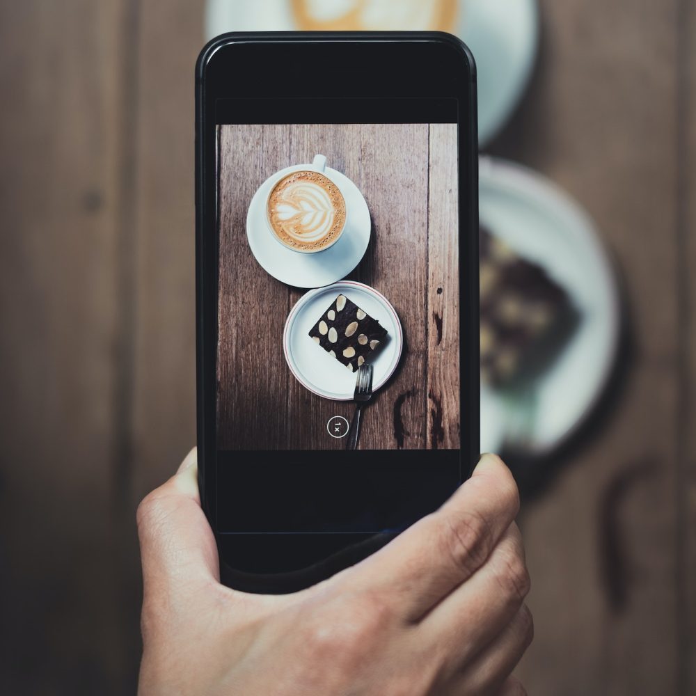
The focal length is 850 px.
- I'm curious how long the round plate seen at column 587, row 291 is. Reply in plain English.
- The true length of the round plate seen at column 587, row 291, not its pixel size, is 12.8cm.
- Q: distance between the brownie slice seen at column 518, row 314 and the round plate seen at column 587, row 291? Reply in plain English.
- The round plate seen at column 587, row 291 lies at a distance from the brownie slice seen at column 518, row 314 of about 3.4cm.
- How far from the camera would you say the brownie slice seen at column 518, row 314 is? Reply in plain English.
- The brownie slice seen at column 518, row 314 lies at roughly 41.0cm from the camera.
